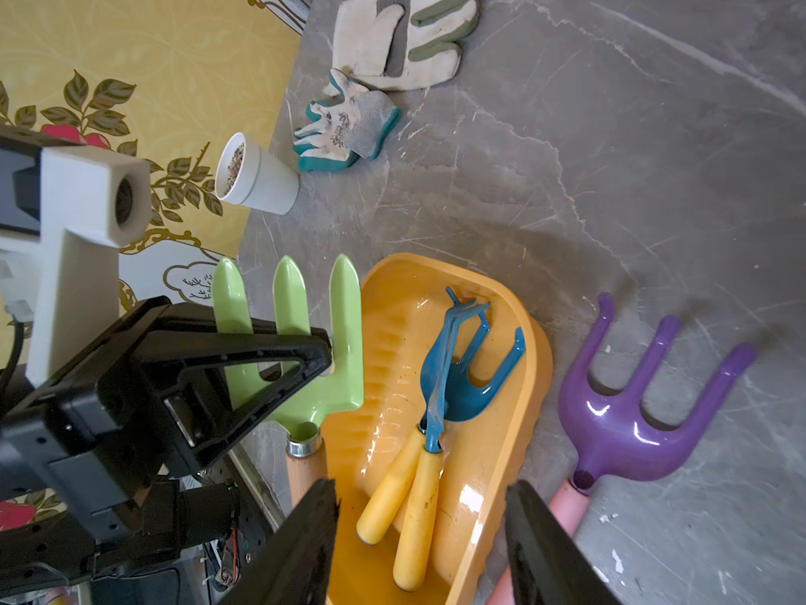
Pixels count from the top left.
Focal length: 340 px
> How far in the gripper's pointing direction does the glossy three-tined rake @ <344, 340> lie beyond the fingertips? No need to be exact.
roughly 10 cm
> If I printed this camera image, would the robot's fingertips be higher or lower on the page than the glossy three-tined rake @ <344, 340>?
lower
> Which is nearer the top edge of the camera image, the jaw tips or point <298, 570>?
the jaw tips
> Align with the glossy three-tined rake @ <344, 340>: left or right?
left
